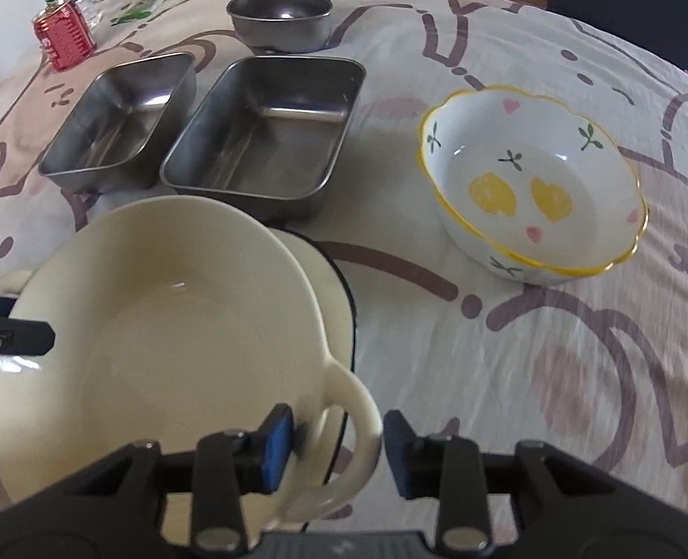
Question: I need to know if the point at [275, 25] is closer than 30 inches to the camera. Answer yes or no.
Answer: yes

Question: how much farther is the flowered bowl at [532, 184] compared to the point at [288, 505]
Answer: about 5.6 inches

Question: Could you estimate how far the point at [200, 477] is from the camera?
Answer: about 2.7 inches

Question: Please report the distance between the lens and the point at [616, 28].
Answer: about 26.5 inches

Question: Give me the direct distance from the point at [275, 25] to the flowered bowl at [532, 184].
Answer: about 10.2 inches

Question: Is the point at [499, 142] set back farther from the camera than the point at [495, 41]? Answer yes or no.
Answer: no

